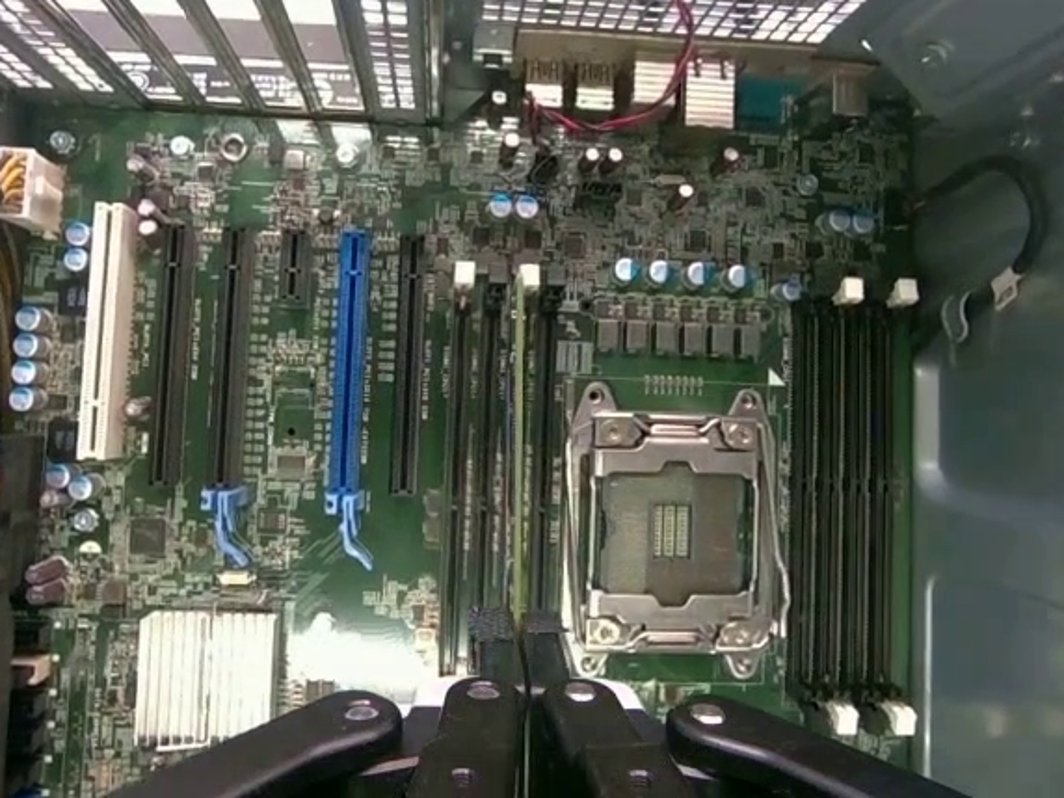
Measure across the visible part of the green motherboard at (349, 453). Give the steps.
Physical size ~ 30.7 cm
Opposite edges: (49, 453), (906, 453)
Apparent size = 906 - 49 = 857 px
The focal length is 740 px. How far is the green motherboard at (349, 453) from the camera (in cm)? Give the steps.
Depth = focal length * physical size / apparent size = 740 * 30.7 / 857 = 26.5 cm
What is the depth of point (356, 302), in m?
0.258
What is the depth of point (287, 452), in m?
0.259
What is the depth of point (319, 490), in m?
0.258
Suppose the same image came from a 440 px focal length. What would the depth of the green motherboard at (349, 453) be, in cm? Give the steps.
Depth = focal length * physical size / apparent size = 440 * 30.7 / 857 = 15.8 cm
